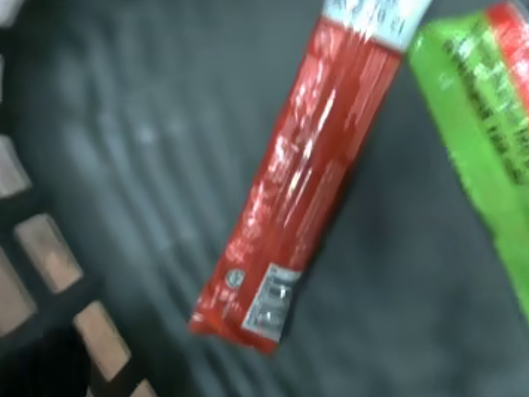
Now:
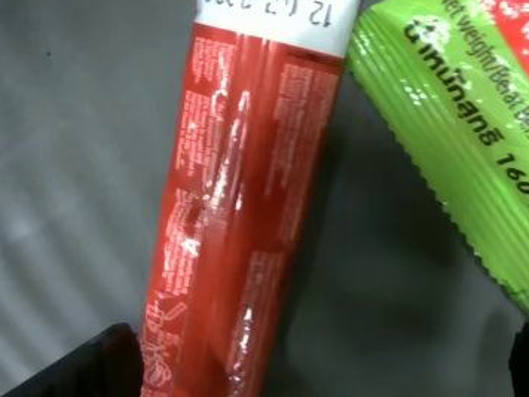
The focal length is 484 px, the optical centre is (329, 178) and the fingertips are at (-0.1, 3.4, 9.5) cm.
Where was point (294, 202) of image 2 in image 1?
[359, 135]
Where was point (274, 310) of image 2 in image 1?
[333, 201]
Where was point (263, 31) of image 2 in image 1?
[362, 28]
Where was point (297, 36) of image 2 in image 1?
[382, 35]
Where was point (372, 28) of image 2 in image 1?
[426, 38]
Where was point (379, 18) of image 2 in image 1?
[431, 32]
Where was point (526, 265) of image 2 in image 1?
[495, 199]
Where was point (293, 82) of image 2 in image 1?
[374, 62]
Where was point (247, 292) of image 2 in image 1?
[321, 185]
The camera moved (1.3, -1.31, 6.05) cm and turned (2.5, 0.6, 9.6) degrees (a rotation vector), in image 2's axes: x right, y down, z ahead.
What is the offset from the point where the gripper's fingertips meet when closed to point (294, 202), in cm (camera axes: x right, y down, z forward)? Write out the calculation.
In image 1: (359, 135)
Lens distortion: small
Without the rotation = (359, 135) rotated by (-2.5, -0.6, -9.6) degrees = (348, 152)
Shift in x = 348 - 294 = 54 px
Pixels from centre = 348 - 329 = 19 px
Depth = (focal length · move right - pixels from centre · move ahead) / shift = (484 · 1.3 - 19 · 6.05) / 54 = (629.2 - 114.95) / 54 = 514.25 / 54 = 9.5 cm
Right of the camera = (x - centre x) · depth / focal length = (294 - 329) · 9.5 / 484 = -0.7 cm
Down from the camera = (y - centre y) · depth / focal length = (202 - 178) · 9.5 / 484 = 0.5 cm
Offset = (right, down, depth) - fingertips = (-0.7, 0.5, 9.5) - (-0.1, 3.4, 9.5) = (-0.6, -2.9, 0.0) cm
Between the fingers? no
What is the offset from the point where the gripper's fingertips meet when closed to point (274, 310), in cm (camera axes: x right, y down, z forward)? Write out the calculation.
In image 1: (333, 201)
Lens distortion: small
Without the rotation = (333, 201) rotated by (-2.5, -0.6, -9.6) degrees = (334, 222)
Shift in y = 222 - 310 = -88 px
Pixels from centre = 222 - 178 = 44 px
Depth = (focal length · move down - pixels from centre · move ahead) / shift = (484 · (-1.31) - 44 · 6.05) / (-88) = (-634.04 - 266.2) / (-88) = -900.24 / (-88) = 10.2 cm
Right of the camera = (x - centre x) · depth / focal length = (274 - 329) · 10.2 / 484 = -1.2 cm
Down from the camera = (y - centre y) · depth / focal length = (310 - 178) · 10.2 / 484 = 2.8 cm
Offset = (right, down, depth) - fingertips = (-1.2, 2.8, 10.2) - (-0.1, 3.4, 9.5) = (-1.1, -0.6, 0.7) cm
Between the fingers? maybe
